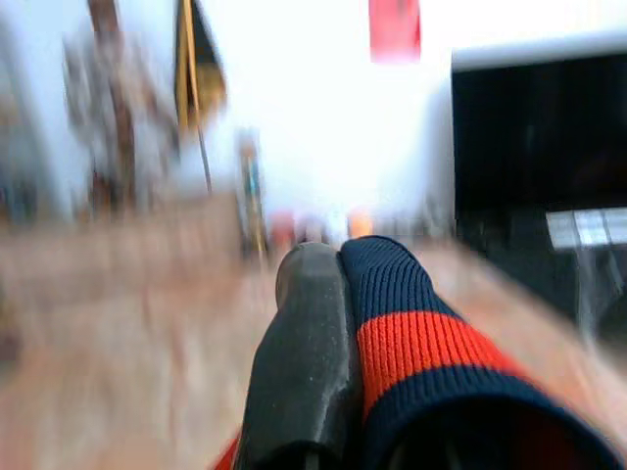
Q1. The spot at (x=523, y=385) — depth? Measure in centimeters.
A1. Approximately 7.6 centimeters.

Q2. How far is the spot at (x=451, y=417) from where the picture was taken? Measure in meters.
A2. Depth: 0.077 meters.

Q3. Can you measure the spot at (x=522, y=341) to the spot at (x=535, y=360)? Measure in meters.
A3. My estimate is 0.040 meters.

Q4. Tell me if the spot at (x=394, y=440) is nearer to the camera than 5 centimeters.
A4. nope

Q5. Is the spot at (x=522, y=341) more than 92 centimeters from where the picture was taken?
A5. nope

